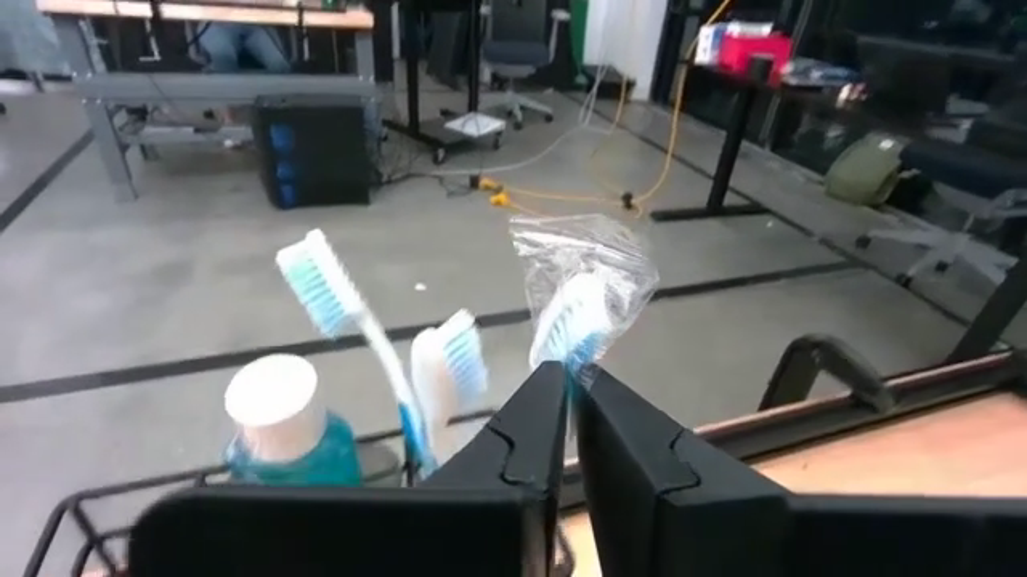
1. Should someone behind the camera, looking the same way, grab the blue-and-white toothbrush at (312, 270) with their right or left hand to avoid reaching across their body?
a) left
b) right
a)
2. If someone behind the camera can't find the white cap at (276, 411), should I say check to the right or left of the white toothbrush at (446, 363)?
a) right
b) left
b)
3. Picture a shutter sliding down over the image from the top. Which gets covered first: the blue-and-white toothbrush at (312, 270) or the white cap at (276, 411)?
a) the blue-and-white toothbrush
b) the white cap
a)
